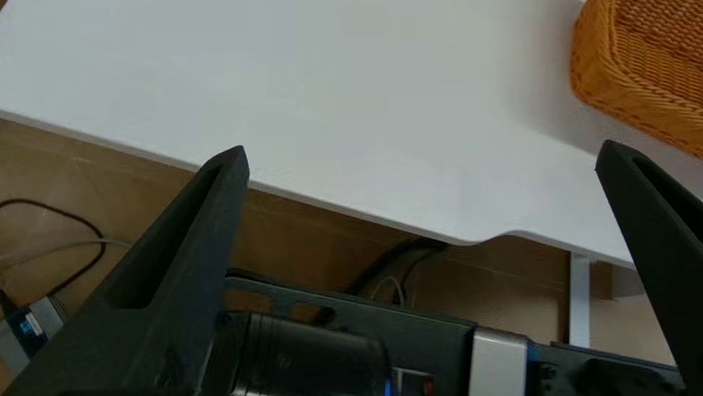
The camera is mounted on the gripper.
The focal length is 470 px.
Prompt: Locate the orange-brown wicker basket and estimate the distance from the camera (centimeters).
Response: 696,57, 52.7 centimeters

